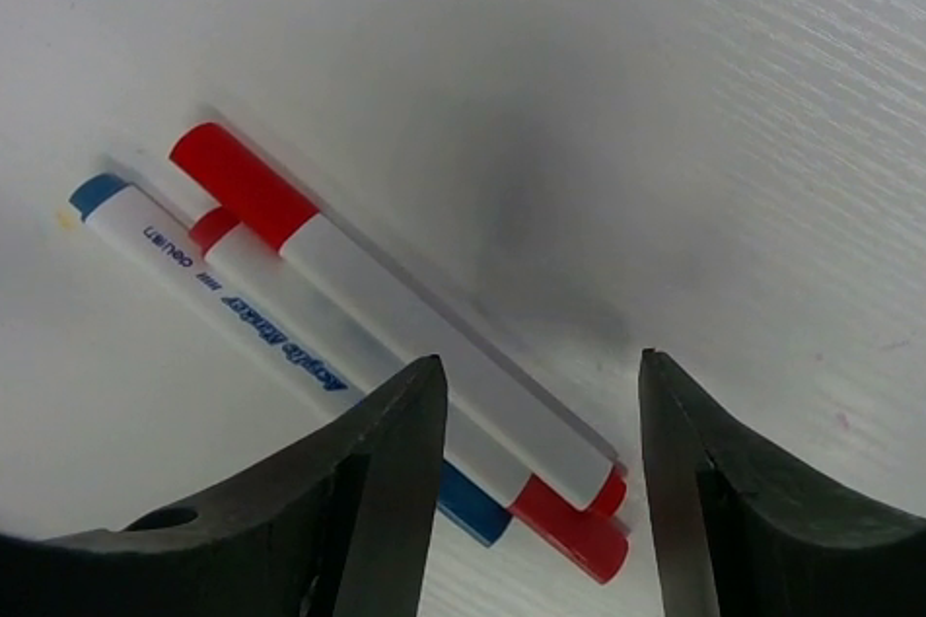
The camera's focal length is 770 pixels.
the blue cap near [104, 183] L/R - Left.
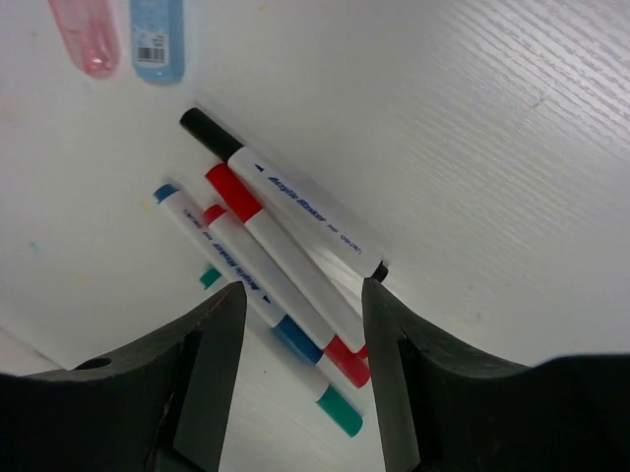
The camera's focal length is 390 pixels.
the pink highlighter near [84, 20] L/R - Left.
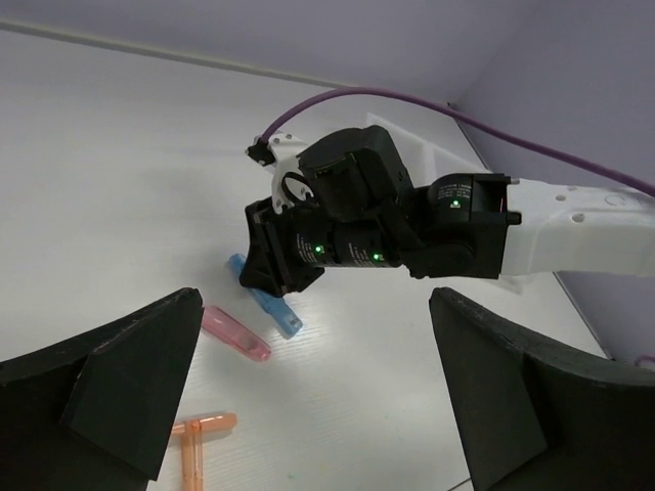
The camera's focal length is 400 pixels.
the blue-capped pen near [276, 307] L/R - Left.
